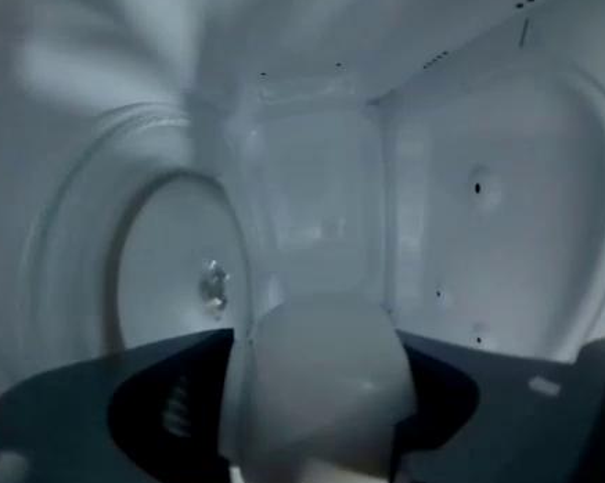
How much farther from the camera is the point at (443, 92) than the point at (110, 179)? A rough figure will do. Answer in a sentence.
The depth gap between the point at (110, 179) and the farther point at (443, 92) is 5 centimeters.
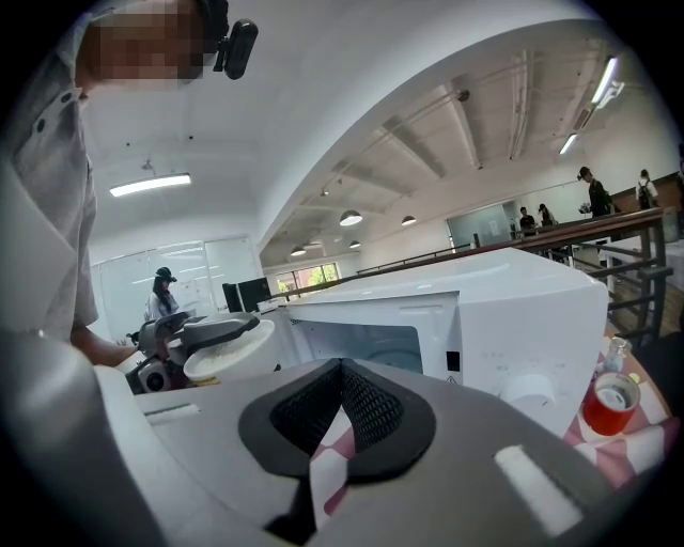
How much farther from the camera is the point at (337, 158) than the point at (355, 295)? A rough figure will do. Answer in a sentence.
The depth gap between the point at (355, 295) and the farther point at (337, 158) is 117 centimeters.
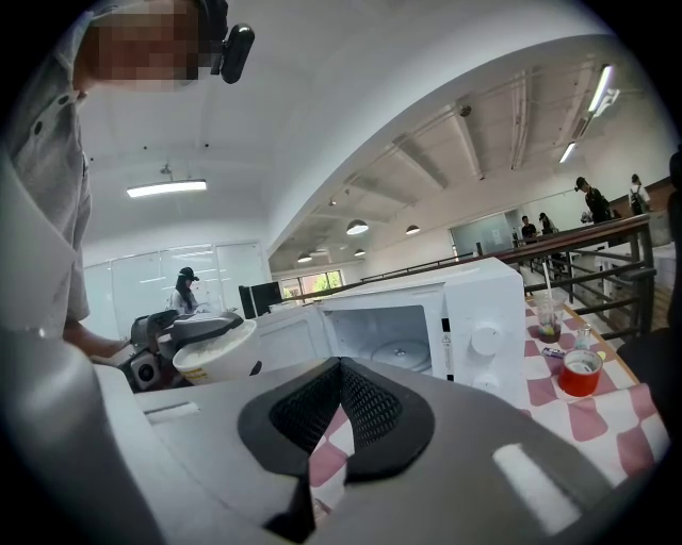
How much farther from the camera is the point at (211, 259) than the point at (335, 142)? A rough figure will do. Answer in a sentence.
The depth gap between the point at (335, 142) and the farther point at (211, 259) is 126 centimeters.
